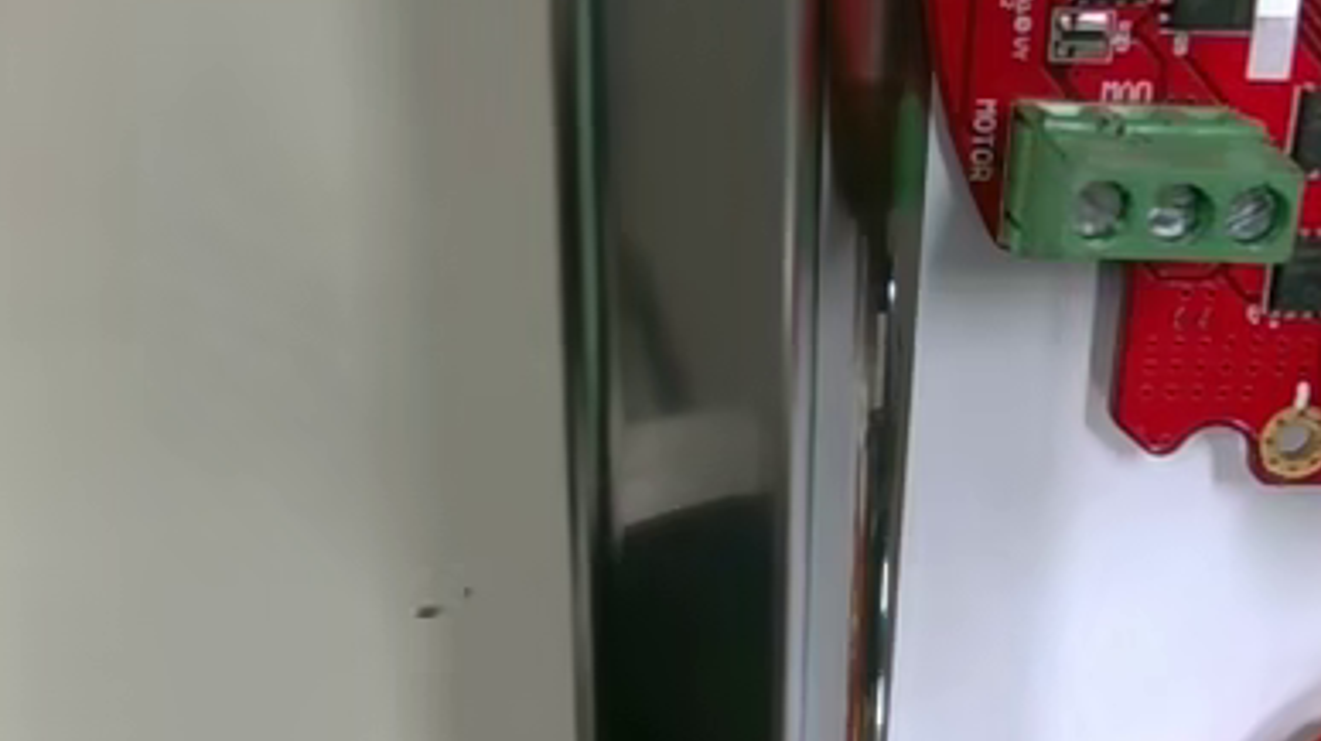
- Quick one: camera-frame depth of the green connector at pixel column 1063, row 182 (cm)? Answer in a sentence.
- From where the picture was taken, the green connector at pixel column 1063, row 182 is about 11.0 cm away.
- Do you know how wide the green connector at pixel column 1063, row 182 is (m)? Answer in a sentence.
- In reality, the green connector at pixel column 1063, row 182 is 0.013 m wide.
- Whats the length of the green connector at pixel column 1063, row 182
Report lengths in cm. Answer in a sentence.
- The estimated length of the green connector at pixel column 1063, row 182 is 2.4 cm.
